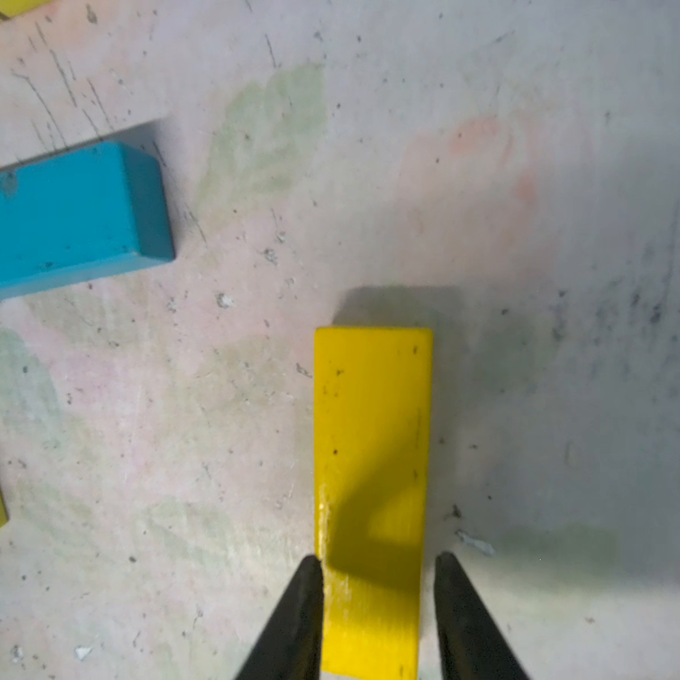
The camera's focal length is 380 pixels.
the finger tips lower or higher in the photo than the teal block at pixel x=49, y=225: lower
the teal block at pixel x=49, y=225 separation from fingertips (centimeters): 12.7
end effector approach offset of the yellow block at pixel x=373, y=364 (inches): 0.8
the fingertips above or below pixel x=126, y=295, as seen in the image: below
